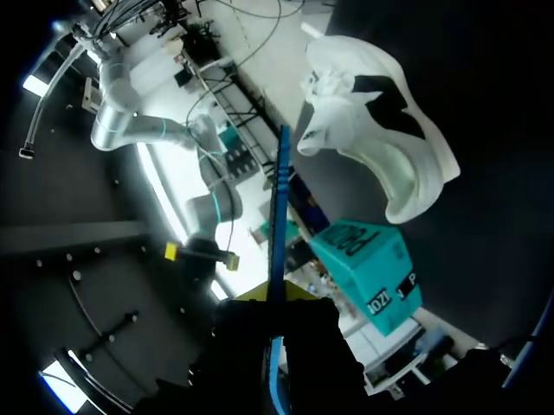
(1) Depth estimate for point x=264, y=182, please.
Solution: approximately 320.1 cm
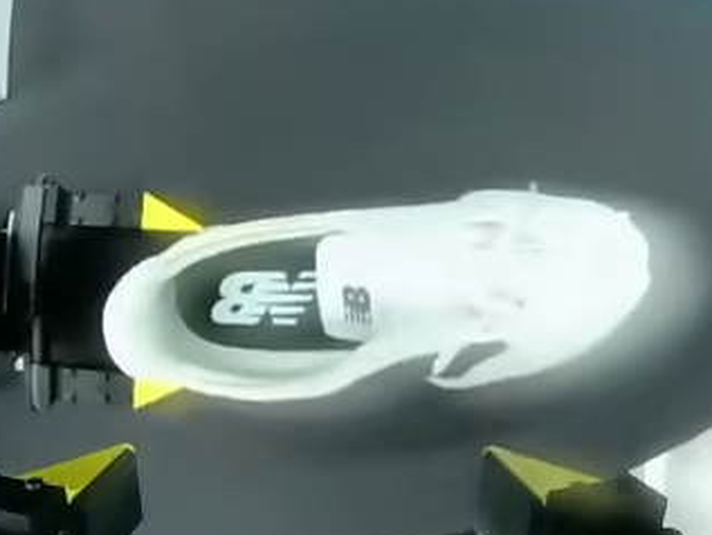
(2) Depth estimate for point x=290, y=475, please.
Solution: approximately 27.9 cm
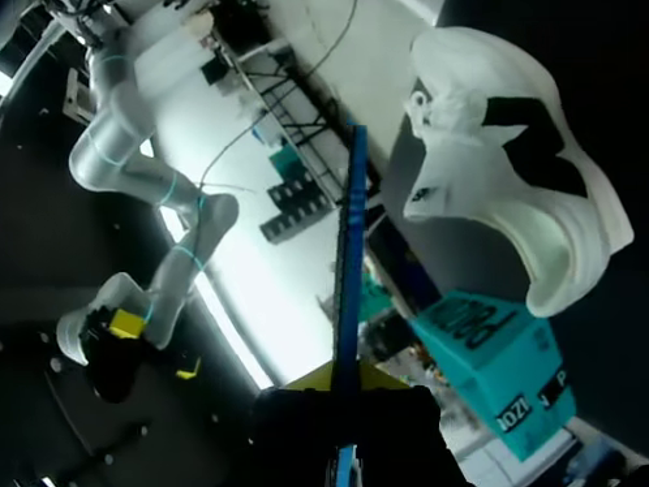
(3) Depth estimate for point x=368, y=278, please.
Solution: approximately 283.3 cm
